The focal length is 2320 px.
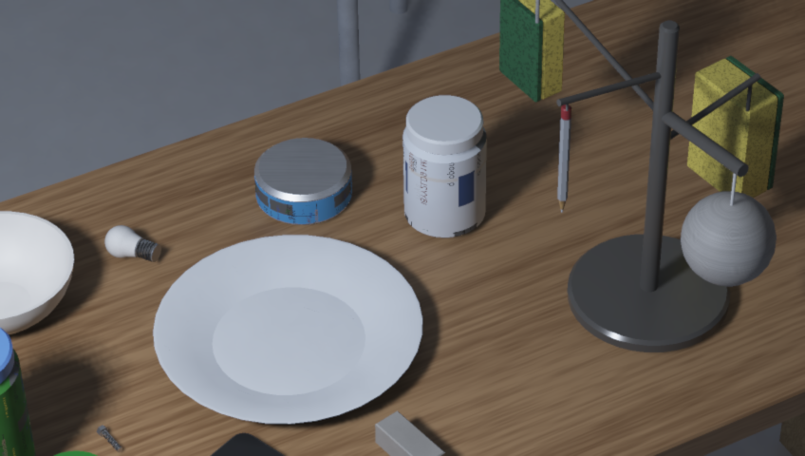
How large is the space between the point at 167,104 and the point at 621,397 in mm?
1689

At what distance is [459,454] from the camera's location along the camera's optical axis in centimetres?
181.6

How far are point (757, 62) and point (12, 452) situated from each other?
83.0cm

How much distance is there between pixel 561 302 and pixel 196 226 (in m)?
0.328

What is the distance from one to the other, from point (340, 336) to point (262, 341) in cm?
6.4

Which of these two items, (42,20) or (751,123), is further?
(42,20)

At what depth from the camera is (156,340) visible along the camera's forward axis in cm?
188.5

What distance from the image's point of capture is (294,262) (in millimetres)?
1966

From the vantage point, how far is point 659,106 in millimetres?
1799

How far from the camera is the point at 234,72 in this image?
3.488 metres

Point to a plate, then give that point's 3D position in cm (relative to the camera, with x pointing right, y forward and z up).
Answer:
[288,329], at (-9.5, 191.7, -8.4)

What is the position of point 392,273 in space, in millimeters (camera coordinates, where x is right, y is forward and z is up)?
(-8, 1942, -38)

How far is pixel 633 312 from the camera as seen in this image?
75.31 inches

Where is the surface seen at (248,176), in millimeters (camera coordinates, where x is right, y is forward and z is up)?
(-138, 2069, 46)

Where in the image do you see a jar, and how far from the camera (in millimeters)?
(444, 166), 1943 millimeters

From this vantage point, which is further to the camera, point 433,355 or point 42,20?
point 42,20

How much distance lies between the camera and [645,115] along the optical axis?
2.125 metres

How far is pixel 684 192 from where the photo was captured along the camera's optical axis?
6.709ft
